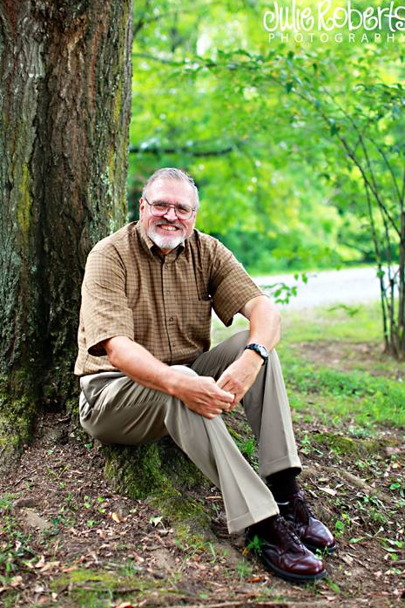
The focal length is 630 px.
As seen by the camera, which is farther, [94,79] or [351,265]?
[351,265]

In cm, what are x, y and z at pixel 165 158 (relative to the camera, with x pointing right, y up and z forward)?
(-87, 335, 1465)

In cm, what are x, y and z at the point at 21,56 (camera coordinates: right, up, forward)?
(-95, 131, 334)

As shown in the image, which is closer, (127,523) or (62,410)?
(127,523)

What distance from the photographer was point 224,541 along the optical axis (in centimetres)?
283

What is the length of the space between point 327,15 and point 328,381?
3998mm

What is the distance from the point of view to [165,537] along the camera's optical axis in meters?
2.79

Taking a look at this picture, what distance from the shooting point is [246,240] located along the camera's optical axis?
22976mm

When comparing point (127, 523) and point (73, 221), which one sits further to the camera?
point (73, 221)

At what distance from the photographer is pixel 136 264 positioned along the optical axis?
10.3 feet

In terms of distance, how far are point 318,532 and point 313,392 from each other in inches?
103

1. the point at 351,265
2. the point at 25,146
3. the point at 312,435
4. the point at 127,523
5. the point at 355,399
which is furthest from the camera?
the point at 351,265

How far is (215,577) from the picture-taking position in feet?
8.44

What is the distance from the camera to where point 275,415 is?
2.97m

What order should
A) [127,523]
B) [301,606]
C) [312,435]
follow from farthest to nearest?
[312,435], [127,523], [301,606]

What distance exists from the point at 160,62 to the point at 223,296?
340 inches

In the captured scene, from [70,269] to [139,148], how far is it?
30.6 feet

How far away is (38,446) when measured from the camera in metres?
3.31

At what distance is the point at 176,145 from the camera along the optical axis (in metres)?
13.3

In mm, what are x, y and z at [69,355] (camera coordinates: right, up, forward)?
(-734, -285, 3491)

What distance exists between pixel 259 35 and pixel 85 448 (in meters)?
10.9

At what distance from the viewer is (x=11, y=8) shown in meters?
3.31

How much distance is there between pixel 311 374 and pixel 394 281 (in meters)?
1.39
